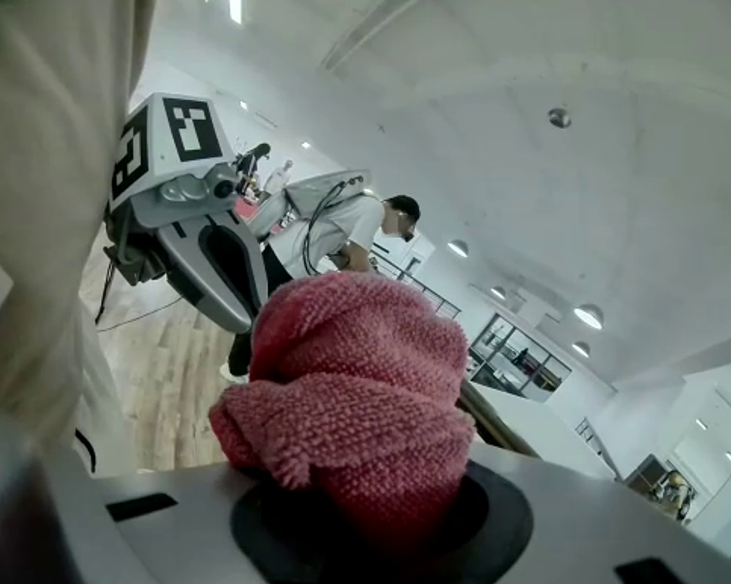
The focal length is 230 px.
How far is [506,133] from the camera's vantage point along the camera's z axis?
284.4cm

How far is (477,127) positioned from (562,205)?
6.338ft

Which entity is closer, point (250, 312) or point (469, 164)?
point (250, 312)

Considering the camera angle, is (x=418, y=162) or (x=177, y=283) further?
(x=418, y=162)

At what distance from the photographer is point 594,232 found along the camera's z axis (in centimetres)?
280.6

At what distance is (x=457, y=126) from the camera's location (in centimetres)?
338.8

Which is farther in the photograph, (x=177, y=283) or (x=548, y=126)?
(x=548, y=126)

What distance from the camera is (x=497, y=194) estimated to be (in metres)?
4.17

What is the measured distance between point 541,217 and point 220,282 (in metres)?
5.16

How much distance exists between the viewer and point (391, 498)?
42 mm

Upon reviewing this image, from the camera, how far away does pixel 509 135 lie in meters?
2.83

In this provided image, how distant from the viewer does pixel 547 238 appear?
3964 millimetres

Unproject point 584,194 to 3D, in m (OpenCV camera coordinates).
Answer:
(3.262, -1.594, 2.500)

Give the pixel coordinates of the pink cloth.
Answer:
(354, 389)

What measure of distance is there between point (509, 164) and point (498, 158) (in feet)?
0.70

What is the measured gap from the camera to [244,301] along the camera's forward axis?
0.20m

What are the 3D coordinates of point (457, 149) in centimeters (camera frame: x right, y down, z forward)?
(169.4, -277.6, 386.1)

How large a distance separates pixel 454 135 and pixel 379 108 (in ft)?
5.29
